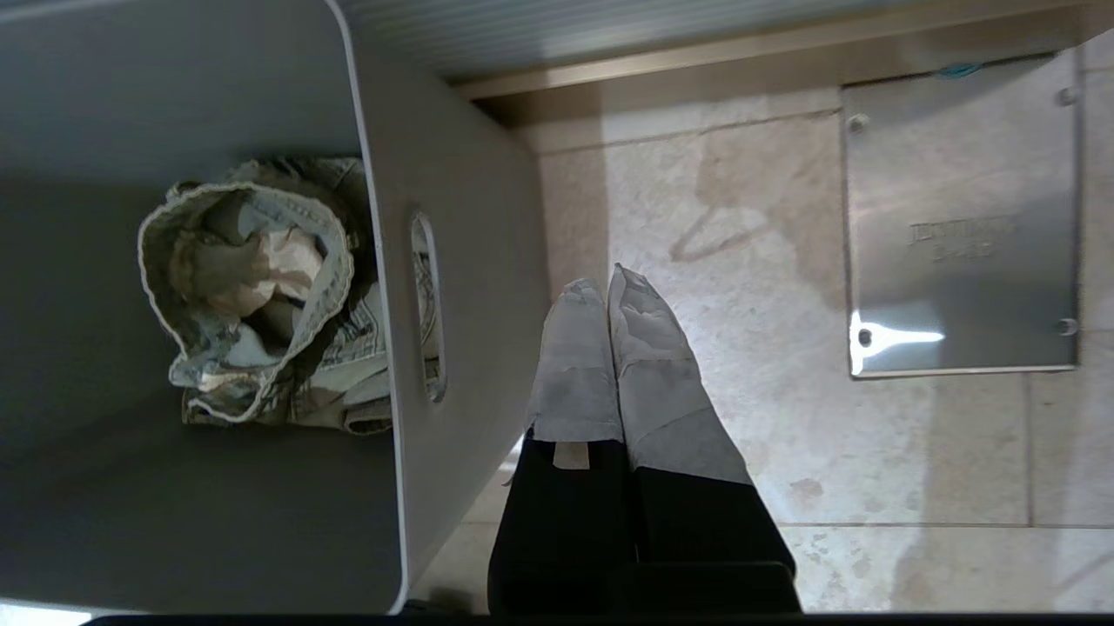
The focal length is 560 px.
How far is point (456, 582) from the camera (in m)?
0.552
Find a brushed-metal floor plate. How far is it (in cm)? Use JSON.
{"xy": [962, 218], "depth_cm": 42.1}
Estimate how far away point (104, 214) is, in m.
0.450
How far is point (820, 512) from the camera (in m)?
0.478
